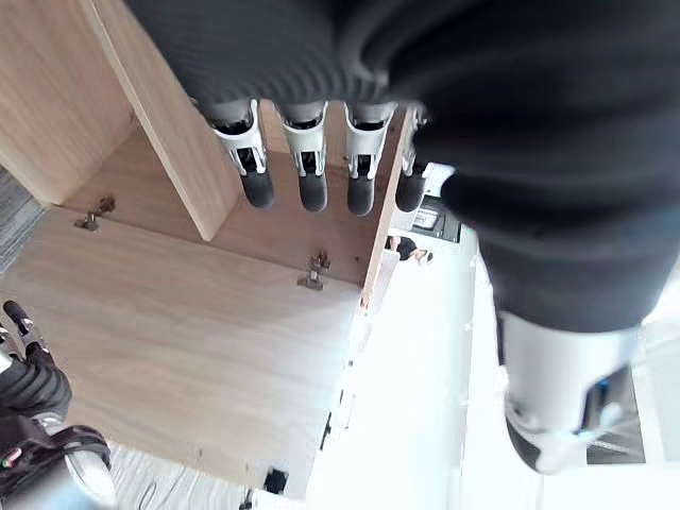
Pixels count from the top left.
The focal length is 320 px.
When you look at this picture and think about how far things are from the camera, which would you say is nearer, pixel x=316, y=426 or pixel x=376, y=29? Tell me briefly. That's pixel x=376, y=29.
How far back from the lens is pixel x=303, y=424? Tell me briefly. It's about 61.4 cm away.
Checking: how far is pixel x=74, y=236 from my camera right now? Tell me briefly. 75.3 cm.
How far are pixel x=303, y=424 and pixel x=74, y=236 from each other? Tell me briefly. Approximately 68.0 cm.
